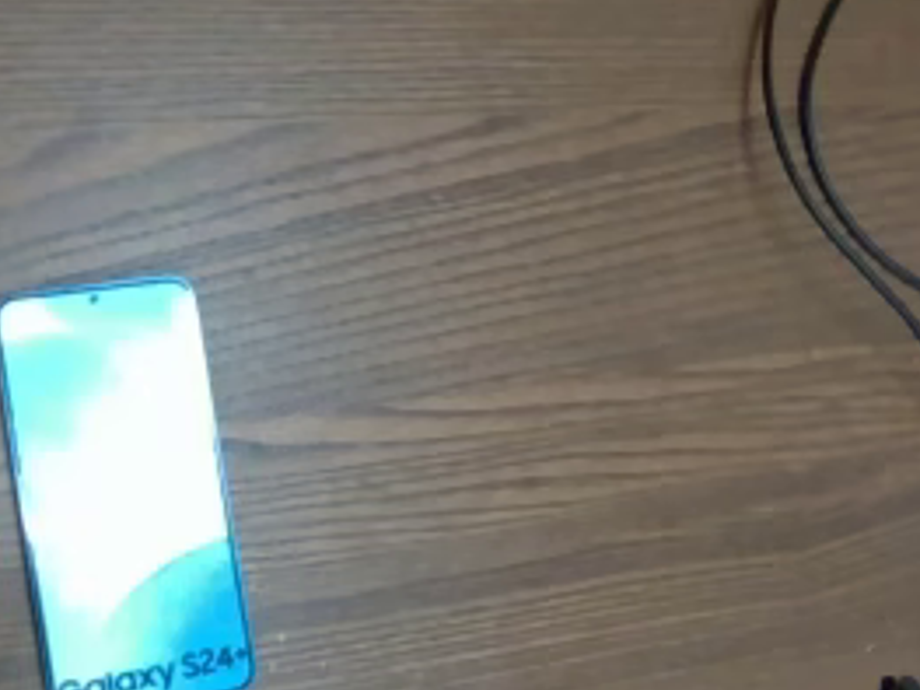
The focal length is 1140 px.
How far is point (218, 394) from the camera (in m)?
0.445
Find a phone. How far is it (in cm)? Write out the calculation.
Pixel: (103, 359)
Edges: (19, 516), (226, 484)
Size in pixels = sqrt((226 - 19)^2 + (516 - 484)^2) = 209 px
True size: about 7.6 cm
Depth = focal length * true size / size in pixels = 1140 * 7.6 / 209 = 41.5 cm
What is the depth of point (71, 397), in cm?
41.8
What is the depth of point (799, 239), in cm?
54.9
